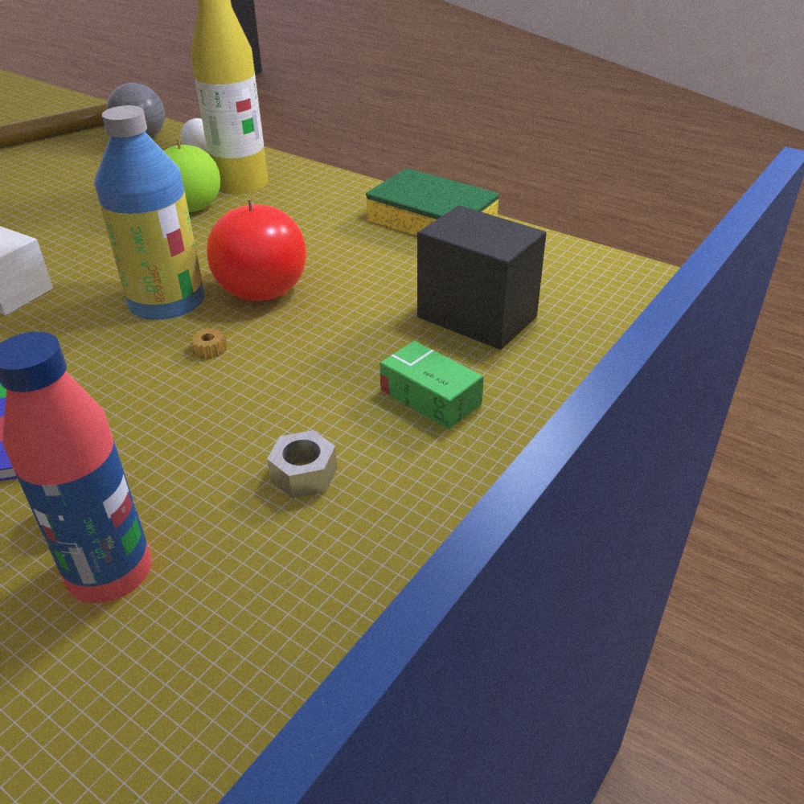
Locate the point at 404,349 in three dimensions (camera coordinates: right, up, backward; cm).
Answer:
(0.1, 3.9, -59.1)

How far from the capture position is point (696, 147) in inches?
118.38

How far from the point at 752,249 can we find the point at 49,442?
0.47 metres

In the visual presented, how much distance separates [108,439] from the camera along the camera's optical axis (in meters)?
0.41

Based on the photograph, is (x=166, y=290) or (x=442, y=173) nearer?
(x=166, y=290)

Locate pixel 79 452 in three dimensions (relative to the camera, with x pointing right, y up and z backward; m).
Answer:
(-0.156, -0.024, -0.388)

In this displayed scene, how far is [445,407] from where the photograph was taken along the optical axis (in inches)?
21.68

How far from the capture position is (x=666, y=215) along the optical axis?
101.73 inches

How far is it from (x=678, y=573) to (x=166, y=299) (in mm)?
1145

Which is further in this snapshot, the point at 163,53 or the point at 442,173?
the point at 163,53

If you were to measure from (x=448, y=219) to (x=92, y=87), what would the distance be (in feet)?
11.68

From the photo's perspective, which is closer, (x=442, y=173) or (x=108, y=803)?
(x=108, y=803)

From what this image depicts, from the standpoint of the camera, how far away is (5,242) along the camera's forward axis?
2.219ft

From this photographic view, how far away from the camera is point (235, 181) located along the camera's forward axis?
0.85 meters

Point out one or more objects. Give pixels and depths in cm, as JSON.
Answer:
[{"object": "bottle", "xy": [70, 472], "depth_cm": 39.1}, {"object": "nut", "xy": [300, 453], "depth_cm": 53.2}]

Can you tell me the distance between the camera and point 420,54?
3.95m

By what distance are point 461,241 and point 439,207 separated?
165 millimetres

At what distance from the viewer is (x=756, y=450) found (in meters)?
1.73
